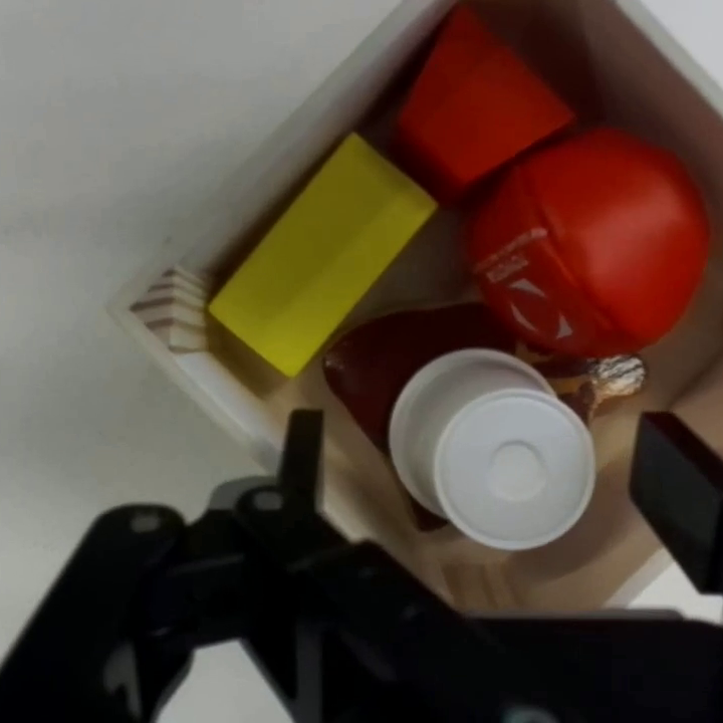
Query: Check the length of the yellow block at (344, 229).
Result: 60 mm.
